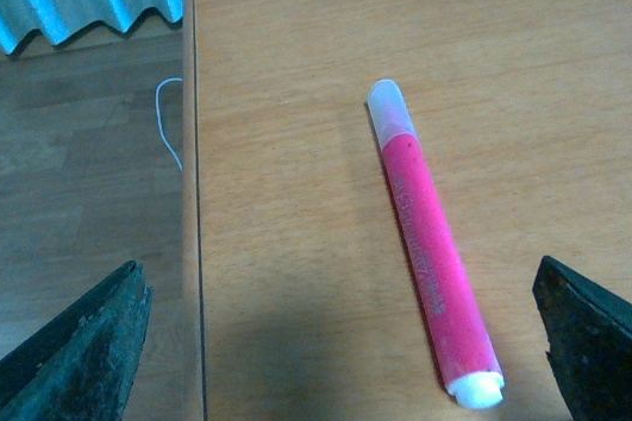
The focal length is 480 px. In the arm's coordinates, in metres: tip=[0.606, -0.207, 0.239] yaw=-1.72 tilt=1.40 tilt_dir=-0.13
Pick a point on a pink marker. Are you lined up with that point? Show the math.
Pink marker: pixel (473, 378)
Spot straight below the gripper: (335, 411)
Error right in the picture ≈ 0.037 m
Error up in the picture ≈ 0.001 m
Picture right, in the arm's axes = (cos(yaw), sin(yaw)) = (cos(-1.72), sin(-1.72)) = (-0.149, -0.989)
Picture up, in the arm's axes = (-sin(yaw), cos(yaw)) = (0.989, -0.149)
Move = error right × picture right + error up × picture up = 0.037 × (-0.149, -0.989) + 0.001 × (0.989, -0.149) = (-0.005, -0.037) m
New position = tip + move = (0.606, -0.207) + (-0.005, -0.037) = (0.601, -0.244) m
Distance to move = √((-0.005)² + (-0.037)²) = 0.037 m
Lined up (within 0.02 m)? 0.037 ≥ 0.02, so no
